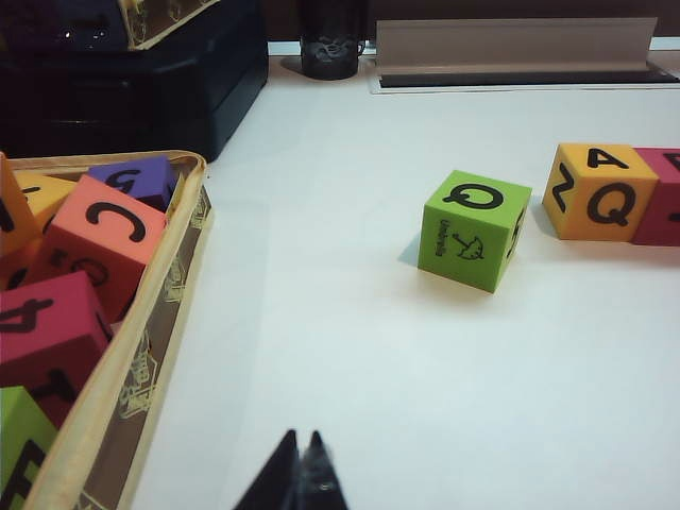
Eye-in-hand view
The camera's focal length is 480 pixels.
### Work out how far the yellow-orange cube at (601, 191) is from the camera's viewpoint.
31.8 centimeters

### Distance of pixel (596, 333) from the lens?
27.3 centimeters

### I'd like the distance from the camera to the cloth-edged box at (158, 308).
24.6 centimeters

### What's the camera depth reading for the green cube at (473, 230)?
27.9 centimeters

